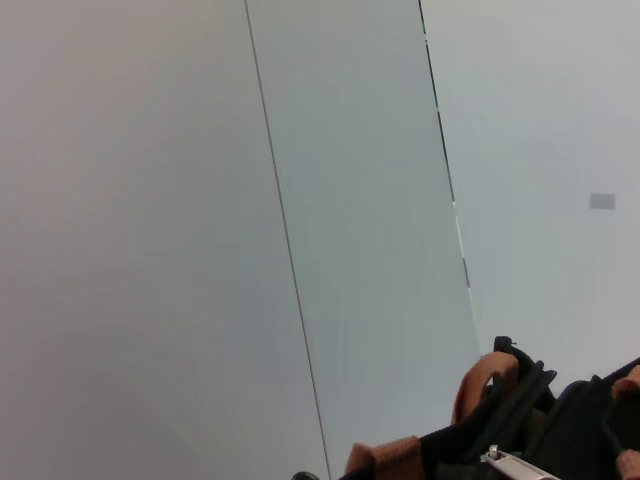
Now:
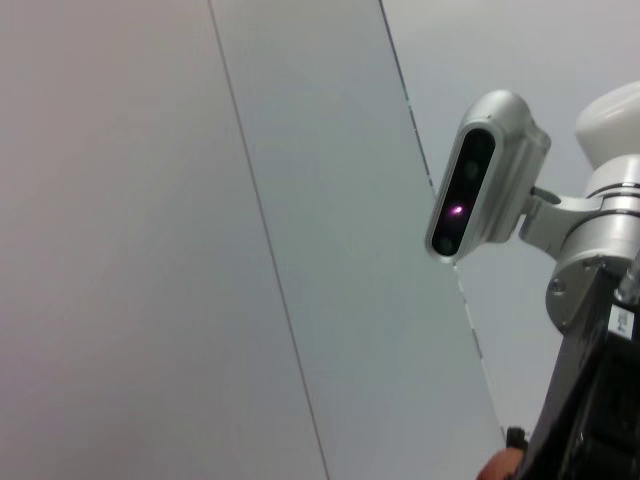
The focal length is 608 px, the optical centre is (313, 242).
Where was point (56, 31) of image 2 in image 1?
out of view
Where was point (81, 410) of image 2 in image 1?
[75, 291]
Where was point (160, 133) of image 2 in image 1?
[167, 18]
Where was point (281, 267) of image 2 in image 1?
[281, 174]
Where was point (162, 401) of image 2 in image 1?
[156, 292]
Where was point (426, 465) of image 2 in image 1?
[405, 380]
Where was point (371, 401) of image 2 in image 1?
[359, 315]
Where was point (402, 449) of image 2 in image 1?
[384, 363]
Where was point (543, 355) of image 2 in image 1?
[529, 287]
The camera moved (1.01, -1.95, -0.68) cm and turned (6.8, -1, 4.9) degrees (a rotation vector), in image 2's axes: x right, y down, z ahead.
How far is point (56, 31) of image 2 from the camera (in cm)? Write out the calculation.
Same point in image 1: out of view, so can't triangulate
Estimated depth ~ 52.2 cm
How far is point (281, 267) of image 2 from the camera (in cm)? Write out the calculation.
Same point in image 1: (281, 174)
Lens distortion: small
Corrected for the turn = (281, 174) rotated by (-6.8, 1, -4.9) degrees = (289, 249)
Parallax in y = 249 - 267 = -18 px
Pixels from centre = 249 - 242 = 7 px
Depth = (focal length * move down - pixels from centre * move ahead) / parallax = (608 * (-1.95) - 7 * (-0.68)) / (-18) = (-1185.6 - (-4.76)) / (-18) = -1180.84 / (-18) = 65.6 cm
